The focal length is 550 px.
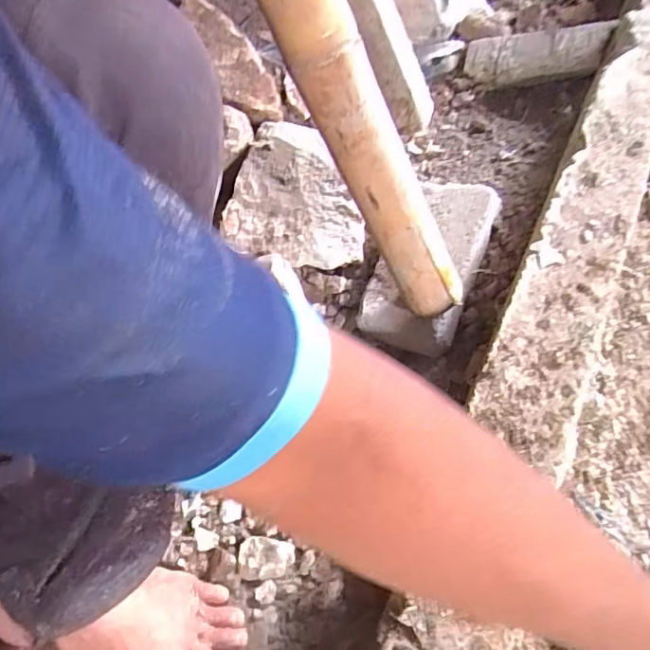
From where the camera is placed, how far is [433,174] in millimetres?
651

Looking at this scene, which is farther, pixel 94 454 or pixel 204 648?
pixel 204 648

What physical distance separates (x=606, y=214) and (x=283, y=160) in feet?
1.058

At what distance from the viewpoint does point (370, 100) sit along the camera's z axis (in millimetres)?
392

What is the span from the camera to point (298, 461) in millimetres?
217

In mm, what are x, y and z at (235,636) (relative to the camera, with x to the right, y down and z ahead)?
(-76, 263, 463)

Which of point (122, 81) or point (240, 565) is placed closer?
point (122, 81)

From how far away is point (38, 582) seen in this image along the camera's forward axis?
0.397 m

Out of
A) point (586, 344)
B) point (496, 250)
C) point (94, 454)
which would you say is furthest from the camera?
point (496, 250)

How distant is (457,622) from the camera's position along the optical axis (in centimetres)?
36.9

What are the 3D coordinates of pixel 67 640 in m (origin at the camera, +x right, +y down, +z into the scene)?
(-0.199, 0.245, 0.425)

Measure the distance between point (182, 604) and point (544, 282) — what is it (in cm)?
41.9

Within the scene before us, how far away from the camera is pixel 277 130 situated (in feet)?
1.960

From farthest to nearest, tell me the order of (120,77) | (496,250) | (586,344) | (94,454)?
(496,250) → (586,344) → (120,77) → (94,454)

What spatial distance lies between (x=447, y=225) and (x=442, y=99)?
220 mm

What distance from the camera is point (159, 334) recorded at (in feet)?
0.502

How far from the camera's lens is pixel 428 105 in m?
0.463

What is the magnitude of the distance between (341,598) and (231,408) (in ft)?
1.295

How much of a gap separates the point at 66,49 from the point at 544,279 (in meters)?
0.398

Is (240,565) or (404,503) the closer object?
(404,503)

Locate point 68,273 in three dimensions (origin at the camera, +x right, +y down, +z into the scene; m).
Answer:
(-0.064, -0.013, 0.137)

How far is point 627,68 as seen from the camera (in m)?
0.557

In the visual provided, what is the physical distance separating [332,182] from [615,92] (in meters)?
0.295
